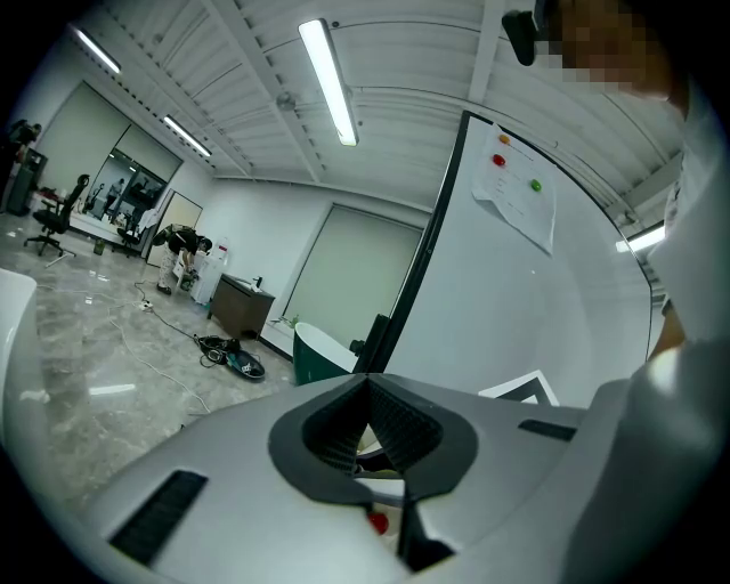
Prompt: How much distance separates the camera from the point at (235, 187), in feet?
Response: 10.2 ft.

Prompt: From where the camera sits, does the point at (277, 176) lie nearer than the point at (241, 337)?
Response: No.

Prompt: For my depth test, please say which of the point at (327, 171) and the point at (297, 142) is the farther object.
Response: The point at (327, 171).

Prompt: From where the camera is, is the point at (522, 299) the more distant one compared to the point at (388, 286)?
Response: No.

